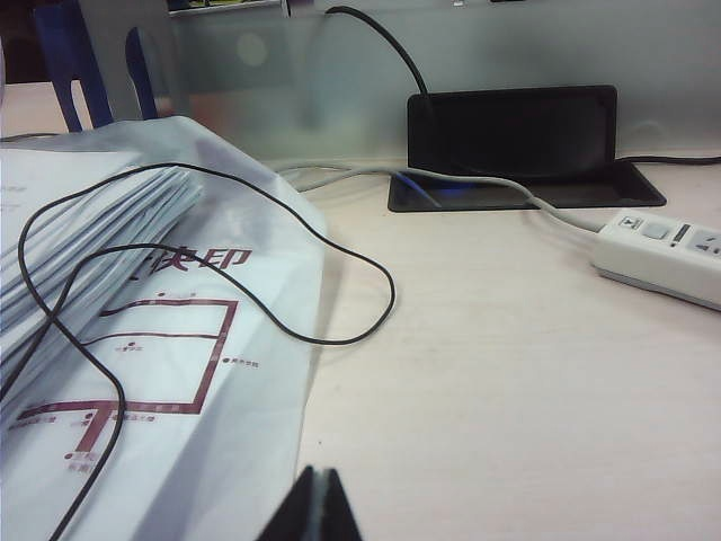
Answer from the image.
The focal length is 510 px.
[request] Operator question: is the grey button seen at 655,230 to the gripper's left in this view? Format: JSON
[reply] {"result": false}
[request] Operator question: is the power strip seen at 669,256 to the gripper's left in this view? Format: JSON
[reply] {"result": false}
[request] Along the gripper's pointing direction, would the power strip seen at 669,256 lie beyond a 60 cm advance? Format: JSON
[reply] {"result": false}
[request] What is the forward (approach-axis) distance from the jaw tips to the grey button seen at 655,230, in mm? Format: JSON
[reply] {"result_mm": 280}
